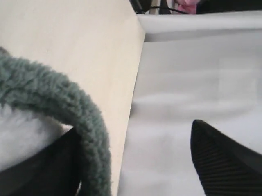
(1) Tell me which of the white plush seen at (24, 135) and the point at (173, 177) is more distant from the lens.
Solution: point at (173, 177)
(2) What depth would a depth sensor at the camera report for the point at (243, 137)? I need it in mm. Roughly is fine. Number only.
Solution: 421
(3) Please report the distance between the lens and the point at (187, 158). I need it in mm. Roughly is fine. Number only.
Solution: 456
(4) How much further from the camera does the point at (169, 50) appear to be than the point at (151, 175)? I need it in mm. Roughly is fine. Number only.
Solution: 133
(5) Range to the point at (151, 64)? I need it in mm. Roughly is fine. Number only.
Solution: 611
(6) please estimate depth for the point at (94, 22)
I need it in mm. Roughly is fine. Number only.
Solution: 418
